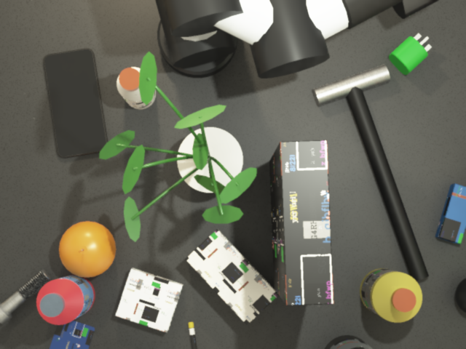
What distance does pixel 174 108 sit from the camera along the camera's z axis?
95.6cm

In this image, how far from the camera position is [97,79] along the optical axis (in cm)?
129.6

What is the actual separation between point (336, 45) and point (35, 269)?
21.75 inches

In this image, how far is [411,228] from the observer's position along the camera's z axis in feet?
4.170

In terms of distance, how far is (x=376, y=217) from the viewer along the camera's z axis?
4.235 ft

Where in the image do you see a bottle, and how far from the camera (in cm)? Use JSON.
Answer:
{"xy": [65, 299], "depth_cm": 114.2}

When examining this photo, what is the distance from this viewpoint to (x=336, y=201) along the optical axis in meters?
1.292

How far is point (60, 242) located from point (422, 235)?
1.715ft

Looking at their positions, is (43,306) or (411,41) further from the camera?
(411,41)

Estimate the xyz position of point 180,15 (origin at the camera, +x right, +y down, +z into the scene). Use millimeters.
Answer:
(-59, -179, 988)

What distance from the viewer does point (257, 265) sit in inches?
50.65

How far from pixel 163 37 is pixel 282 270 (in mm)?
419

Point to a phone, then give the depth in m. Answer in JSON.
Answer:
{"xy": [75, 102], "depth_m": 1.293}

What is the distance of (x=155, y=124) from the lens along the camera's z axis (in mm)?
1299

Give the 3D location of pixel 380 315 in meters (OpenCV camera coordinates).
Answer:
(0.196, 0.187, 1.168)

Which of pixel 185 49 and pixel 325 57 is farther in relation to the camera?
pixel 185 49

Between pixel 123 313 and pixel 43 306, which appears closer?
pixel 43 306

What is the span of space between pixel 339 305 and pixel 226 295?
0.583ft

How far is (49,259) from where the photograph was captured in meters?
1.287
